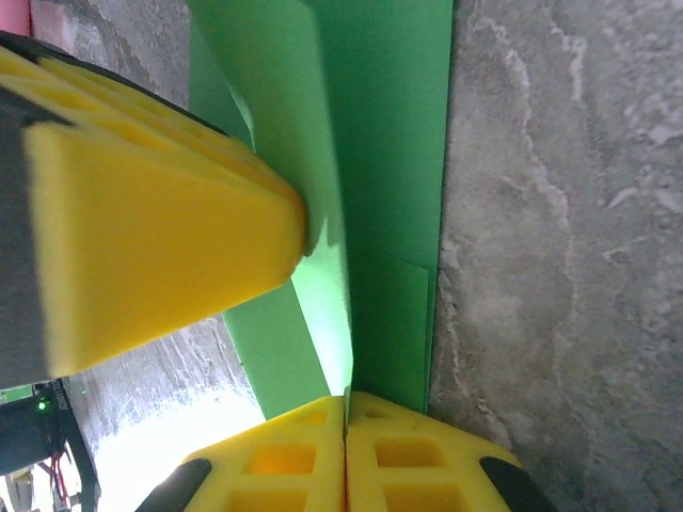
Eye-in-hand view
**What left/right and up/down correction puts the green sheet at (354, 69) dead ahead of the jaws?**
0.1 inches right, 2.8 inches up

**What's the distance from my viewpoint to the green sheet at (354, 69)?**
~3.2 inches

